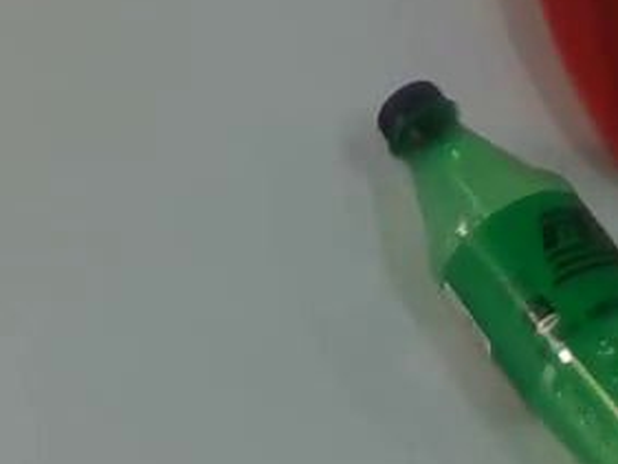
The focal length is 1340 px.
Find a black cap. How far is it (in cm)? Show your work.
Pixel: (416, 115)
Edges: (384, 135), (442, 96)
Size in the image = √((442 - 384)² + (135 - 96)²) = 70 px
Actual size ≈ 2.8 cm
Distance = focal length · actual size / size in the image = 1340 · 2.8 / 70 = 53.6 cm
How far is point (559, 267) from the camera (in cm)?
48.0
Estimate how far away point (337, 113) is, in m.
0.606
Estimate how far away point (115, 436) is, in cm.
50.9
